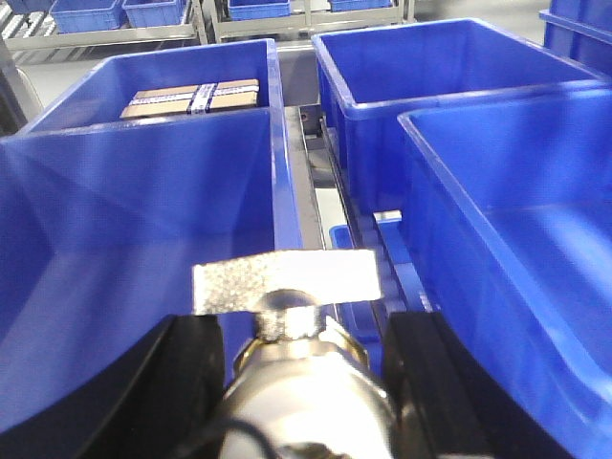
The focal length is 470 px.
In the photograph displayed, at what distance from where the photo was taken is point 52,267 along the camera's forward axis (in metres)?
0.612

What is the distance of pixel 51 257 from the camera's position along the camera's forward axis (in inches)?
24.50

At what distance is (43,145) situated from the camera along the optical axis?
562 mm

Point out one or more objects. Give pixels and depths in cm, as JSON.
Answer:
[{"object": "cardboard packet", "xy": [190, 98], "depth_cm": 89.1}, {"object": "valve", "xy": [285, 283], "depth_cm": 10.5}]

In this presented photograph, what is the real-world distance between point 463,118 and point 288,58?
0.548m

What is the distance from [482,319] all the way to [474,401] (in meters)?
0.327

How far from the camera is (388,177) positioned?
63.2 centimetres

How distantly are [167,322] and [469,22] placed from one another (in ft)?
3.395

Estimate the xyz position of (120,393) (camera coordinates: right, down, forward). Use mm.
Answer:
(-29, 31, 79)

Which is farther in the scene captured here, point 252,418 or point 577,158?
point 577,158

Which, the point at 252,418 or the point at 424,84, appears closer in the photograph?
the point at 252,418

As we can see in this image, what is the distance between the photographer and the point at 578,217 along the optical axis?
0.619 metres

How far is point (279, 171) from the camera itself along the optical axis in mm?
458

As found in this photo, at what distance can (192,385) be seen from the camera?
8.8 centimetres

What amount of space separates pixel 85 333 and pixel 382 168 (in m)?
0.406

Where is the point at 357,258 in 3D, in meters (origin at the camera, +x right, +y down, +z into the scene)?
(0.015, 0.012, 0.110)

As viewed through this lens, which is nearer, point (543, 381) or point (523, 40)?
point (543, 381)

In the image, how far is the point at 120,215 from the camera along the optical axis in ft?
2.011
